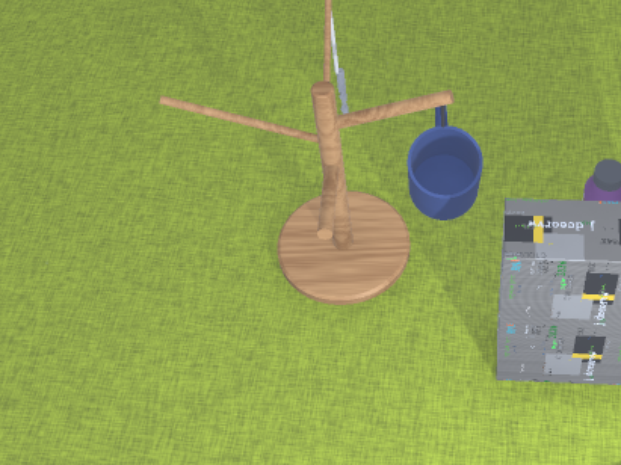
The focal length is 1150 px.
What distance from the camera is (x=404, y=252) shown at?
116.7 centimetres

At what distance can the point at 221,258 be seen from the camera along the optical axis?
3.947 ft

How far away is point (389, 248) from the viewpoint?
1.172 metres

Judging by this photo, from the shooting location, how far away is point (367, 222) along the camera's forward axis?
119.3 cm

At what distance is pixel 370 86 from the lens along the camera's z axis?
4.328ft

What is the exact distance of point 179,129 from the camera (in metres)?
1.310
